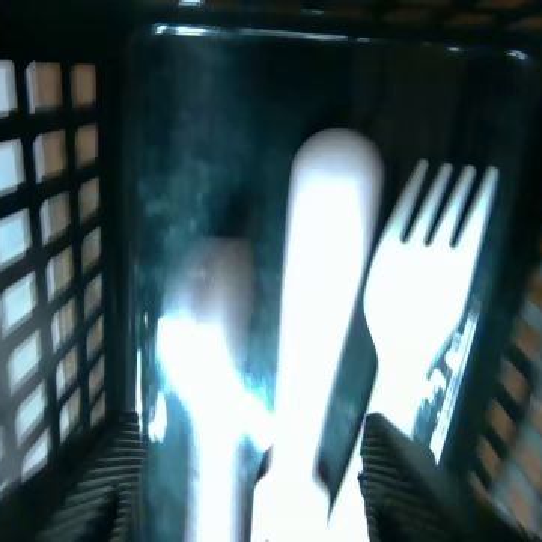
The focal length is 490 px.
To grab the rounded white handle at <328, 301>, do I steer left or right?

right

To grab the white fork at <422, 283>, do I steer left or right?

right

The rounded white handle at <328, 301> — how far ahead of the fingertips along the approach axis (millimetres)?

about 46 millimetres

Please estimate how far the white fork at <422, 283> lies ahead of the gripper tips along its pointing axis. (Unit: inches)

about 1.9 inches

